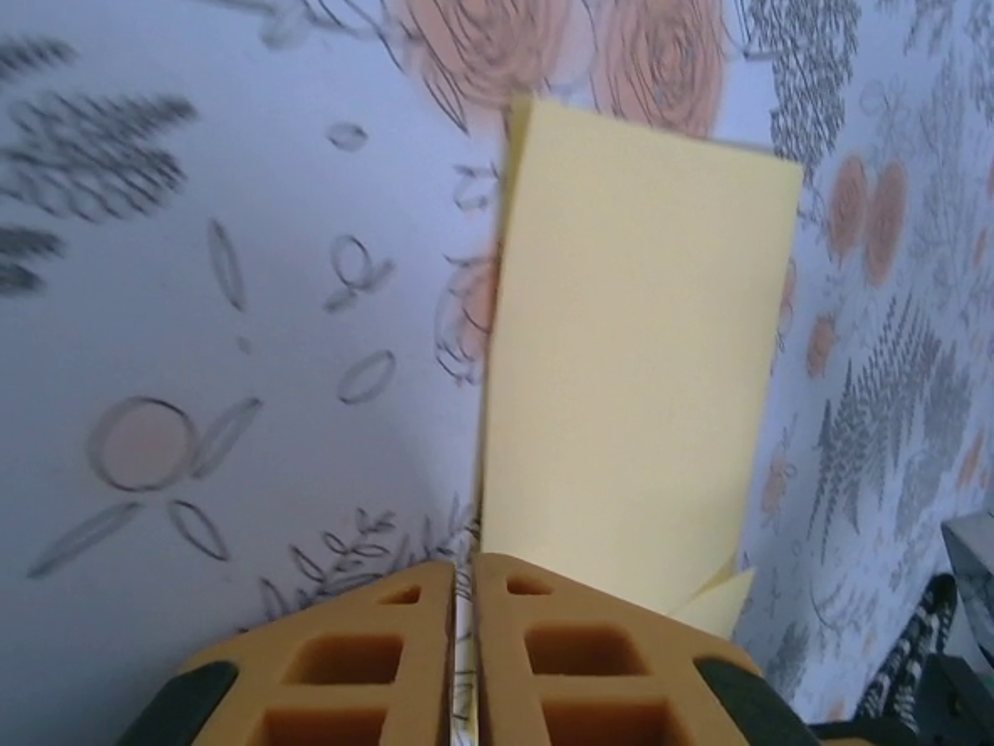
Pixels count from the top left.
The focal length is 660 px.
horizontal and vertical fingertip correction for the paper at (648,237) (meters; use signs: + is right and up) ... 0.033, 0.039
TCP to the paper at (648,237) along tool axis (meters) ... 0.043
